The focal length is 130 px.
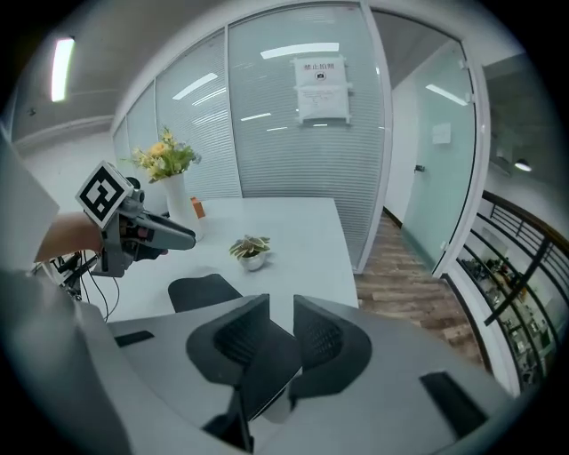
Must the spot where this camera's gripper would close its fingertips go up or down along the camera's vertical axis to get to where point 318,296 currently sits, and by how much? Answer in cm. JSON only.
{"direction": "down", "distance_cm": 7.1}

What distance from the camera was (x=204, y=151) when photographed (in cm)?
101.3

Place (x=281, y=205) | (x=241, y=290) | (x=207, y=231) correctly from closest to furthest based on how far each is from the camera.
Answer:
(x=241, y=290), (x=207, y=231), (x=281, y=205)

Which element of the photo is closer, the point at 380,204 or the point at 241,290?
the point at 241,290

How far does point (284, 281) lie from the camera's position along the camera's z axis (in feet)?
0.877

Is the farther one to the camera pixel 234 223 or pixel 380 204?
pixel 380 204

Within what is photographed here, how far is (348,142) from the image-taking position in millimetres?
750

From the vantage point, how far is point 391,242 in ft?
5.021

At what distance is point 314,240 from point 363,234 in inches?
33.92

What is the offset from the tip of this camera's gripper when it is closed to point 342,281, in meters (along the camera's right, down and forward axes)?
(0.131, 0.054, 0.144)

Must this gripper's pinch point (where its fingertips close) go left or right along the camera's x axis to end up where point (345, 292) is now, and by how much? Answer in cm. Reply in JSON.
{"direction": "right", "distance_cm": 12.6}

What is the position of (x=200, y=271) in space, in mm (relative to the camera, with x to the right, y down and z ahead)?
(-208, 108, 302)

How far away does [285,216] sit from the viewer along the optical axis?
569 millimetres

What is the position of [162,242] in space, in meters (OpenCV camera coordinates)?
(-0.183, 0.020, 0.164)

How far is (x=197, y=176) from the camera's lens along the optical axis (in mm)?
1152

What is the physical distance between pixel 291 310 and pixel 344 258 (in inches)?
7.31

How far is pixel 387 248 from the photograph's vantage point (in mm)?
1426

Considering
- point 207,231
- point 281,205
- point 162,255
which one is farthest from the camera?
point 281,205

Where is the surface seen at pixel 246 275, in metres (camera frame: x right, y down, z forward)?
(-0.080, 0.104, 0.289)

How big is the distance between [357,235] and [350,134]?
779mm

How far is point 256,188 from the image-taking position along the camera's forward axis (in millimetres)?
1081

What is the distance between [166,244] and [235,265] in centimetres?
17.5

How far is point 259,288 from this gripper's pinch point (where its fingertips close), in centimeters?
16.6

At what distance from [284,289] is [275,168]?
3.015 feet

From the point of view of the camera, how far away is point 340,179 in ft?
2.897

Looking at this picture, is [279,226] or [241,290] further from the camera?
[279,226]

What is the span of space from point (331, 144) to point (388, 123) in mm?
424
